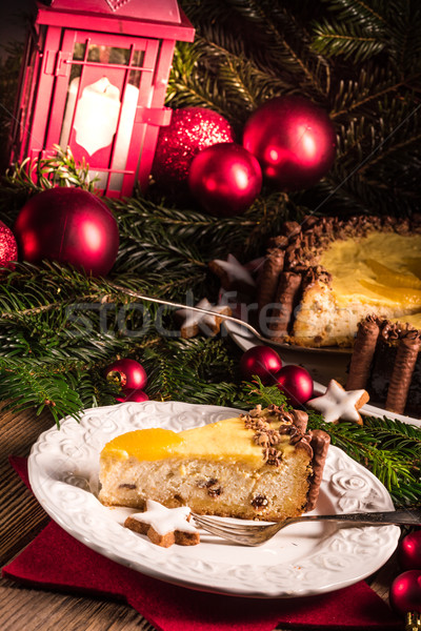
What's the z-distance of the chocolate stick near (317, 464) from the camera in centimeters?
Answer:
approx. 63.3 cm
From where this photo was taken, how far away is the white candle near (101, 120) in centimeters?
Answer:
approx. 88.9 cm
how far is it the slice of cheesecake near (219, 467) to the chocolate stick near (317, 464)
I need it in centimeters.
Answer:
approx. 5.6 cm
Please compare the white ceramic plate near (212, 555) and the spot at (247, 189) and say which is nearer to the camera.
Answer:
the white ceramic plate near (212, 555)
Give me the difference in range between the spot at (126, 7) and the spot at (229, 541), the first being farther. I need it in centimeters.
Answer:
approx. 24.4 cm
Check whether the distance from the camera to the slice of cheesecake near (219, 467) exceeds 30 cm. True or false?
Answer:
true
